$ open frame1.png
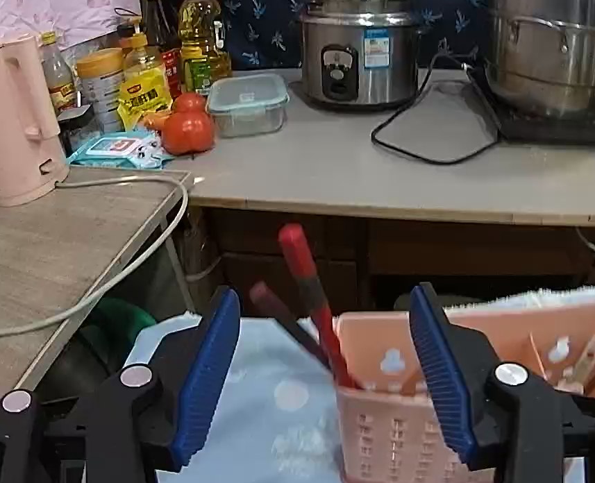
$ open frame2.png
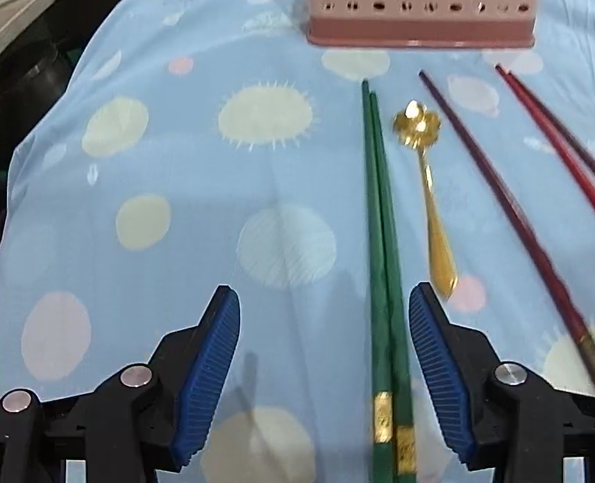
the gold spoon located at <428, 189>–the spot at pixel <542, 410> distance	6.3 inches
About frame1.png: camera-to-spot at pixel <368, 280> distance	31.0 inches
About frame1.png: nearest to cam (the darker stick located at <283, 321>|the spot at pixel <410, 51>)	the darker stick located at <283, 321>
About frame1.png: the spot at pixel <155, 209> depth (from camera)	20.6 inches
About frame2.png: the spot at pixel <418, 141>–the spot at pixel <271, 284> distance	4.6 inches
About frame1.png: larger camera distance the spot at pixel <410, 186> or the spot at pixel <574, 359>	the spot at pixel <410, 186>
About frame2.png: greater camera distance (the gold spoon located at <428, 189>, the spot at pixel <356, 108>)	the spot at pixel <356, 108>
